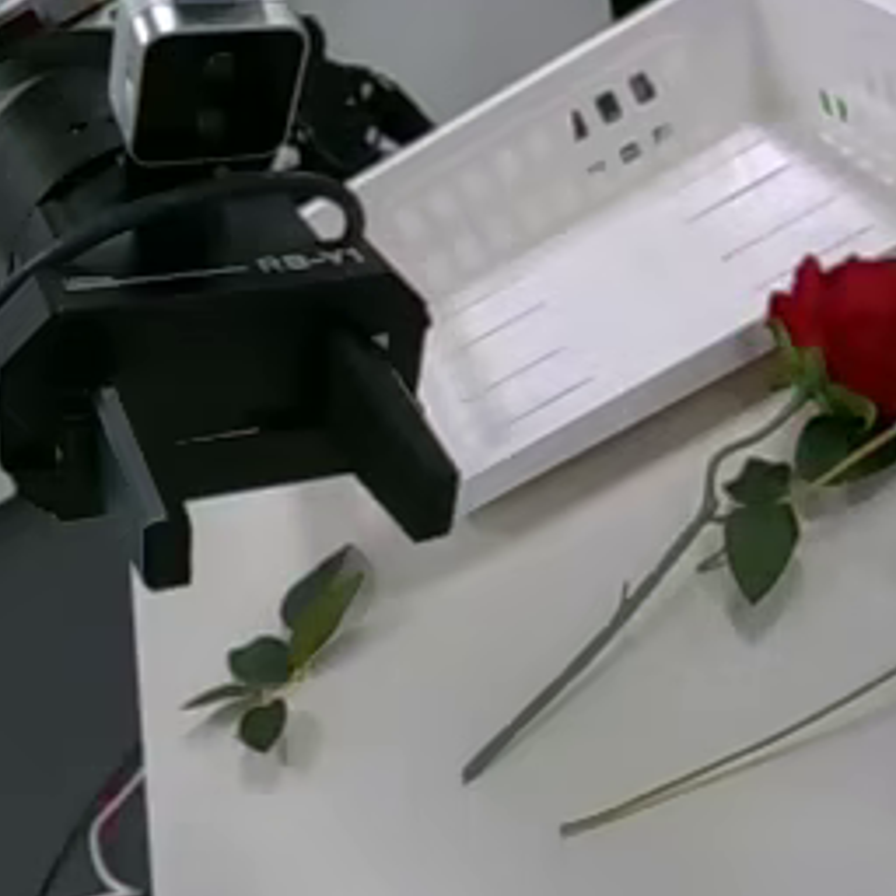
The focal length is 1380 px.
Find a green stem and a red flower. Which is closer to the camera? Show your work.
Green stem: at (712, 477), depth ≈ 68.8 cm
Red flower: at (883, 337), depth ≈ 62.4 cm
Comparison: 62.4 < 68.8
Closer to the camera: red flower
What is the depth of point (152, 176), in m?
0.355
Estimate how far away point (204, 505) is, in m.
0.931
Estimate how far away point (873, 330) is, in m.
0.624
